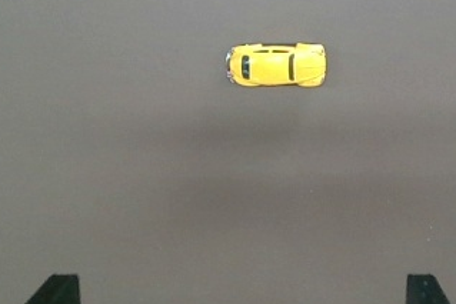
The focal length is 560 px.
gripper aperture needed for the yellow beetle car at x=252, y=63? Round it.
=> 5 cm or so.
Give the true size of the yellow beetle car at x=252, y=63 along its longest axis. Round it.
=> 11 cm end to end.
